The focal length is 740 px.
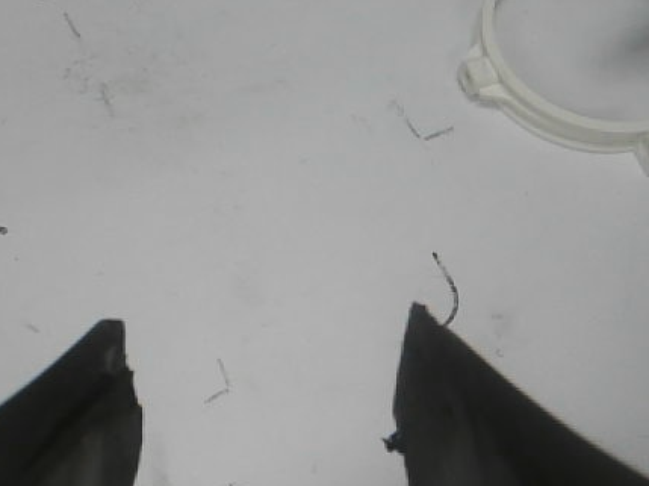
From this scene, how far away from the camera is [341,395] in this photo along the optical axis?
0.322 meters

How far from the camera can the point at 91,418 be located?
0.096 metres

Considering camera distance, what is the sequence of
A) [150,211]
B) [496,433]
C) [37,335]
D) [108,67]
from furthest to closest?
[108,67]
[150,211]
[37,335]
[496,433]

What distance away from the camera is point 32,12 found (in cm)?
39.0

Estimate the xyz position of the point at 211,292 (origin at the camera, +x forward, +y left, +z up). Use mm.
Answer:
(337, 52, -23)

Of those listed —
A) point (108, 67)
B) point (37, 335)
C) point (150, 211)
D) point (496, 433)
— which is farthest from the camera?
point (108, 67)

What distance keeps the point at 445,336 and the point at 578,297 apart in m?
0.247

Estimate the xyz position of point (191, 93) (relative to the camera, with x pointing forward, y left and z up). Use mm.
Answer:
(377, 69, 77)

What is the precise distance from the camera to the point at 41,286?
332 mm

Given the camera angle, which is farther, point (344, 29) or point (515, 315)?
point (344, 29)

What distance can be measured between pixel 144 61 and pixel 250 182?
0.092 metres

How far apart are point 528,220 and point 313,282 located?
106 millimetres

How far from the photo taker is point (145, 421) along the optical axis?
313 millimetres

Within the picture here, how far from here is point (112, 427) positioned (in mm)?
107

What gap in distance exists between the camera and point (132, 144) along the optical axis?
1.192 ft

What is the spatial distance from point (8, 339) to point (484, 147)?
0.241m

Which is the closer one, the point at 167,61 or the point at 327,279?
the point at 327,279

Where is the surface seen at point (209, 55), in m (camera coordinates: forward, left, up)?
(0.386, 0.061, 0.099)

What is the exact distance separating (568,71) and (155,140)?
0.706 feet

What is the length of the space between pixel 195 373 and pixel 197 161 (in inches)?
4.13

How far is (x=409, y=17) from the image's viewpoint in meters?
0.402

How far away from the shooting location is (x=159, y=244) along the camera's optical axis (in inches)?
13.54

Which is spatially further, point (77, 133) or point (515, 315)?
point (77, 133)
